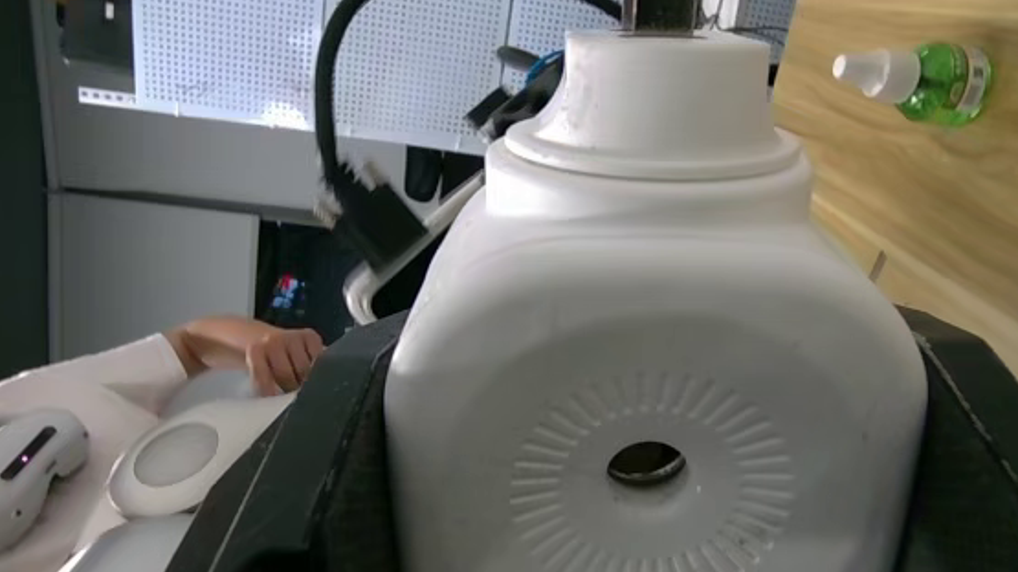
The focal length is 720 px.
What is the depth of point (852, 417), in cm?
7.0
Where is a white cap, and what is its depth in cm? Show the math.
Position in the image: (885, 76)
Endpoints: (835, 77), (919, 77)
Size in pixels = 919 − 835 = 84 px
Real size ≈ 4.5 cm
Depth = focal length × real size ÷ size in pixels = 720 × 4.5 ÷ 84 = 38.6 cm
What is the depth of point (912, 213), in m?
0.433
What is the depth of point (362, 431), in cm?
6.9
